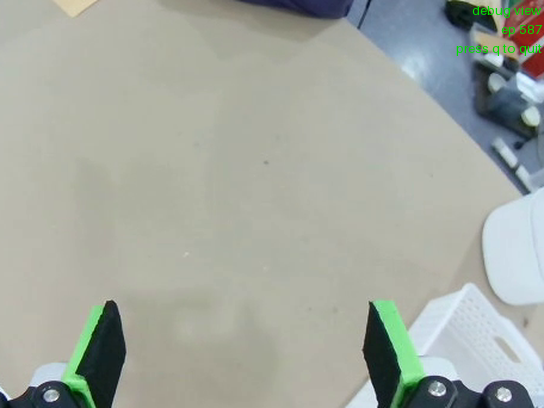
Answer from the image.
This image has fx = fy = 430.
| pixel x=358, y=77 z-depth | 52 cm |
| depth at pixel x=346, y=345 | 43 cm |
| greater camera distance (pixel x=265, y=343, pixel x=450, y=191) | Pixel x=450, y=191 |
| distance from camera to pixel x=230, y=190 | 44 cm |
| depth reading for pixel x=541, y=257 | 40 cm |
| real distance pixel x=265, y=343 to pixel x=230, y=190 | 16 cm |
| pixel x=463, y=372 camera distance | 45 cm |
